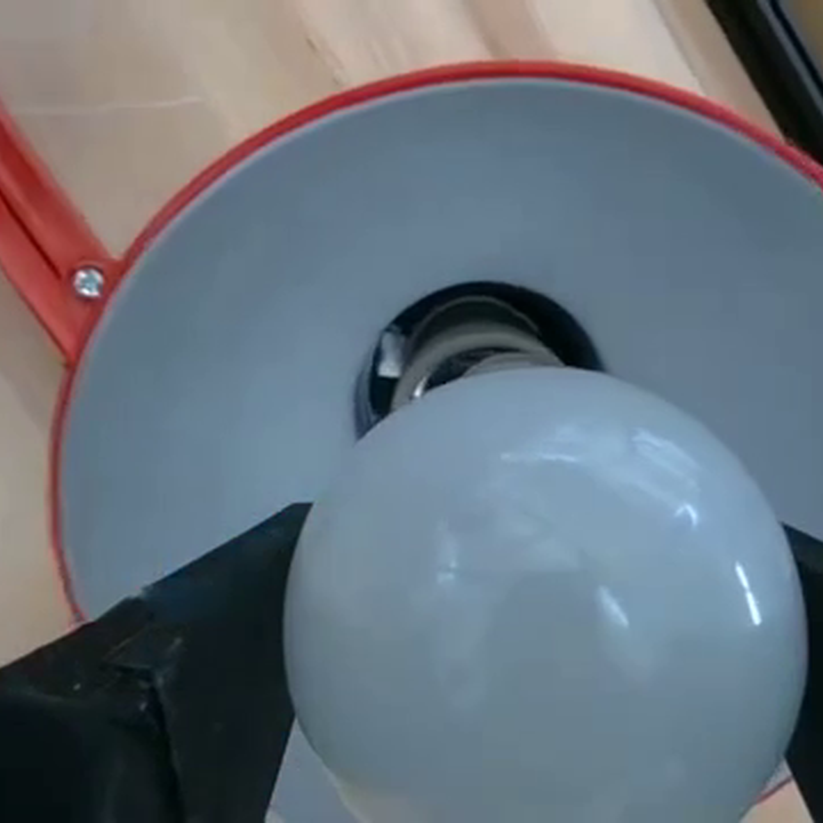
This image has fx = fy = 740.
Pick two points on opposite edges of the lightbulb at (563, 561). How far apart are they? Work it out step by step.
Actual size ~ 5.4 cm
Edges: (293, 561), (794, 561)
Size in pixels = 794 - 293 = 501 px
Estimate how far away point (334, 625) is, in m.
0.075
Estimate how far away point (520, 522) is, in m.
0.073
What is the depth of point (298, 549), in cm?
8.3
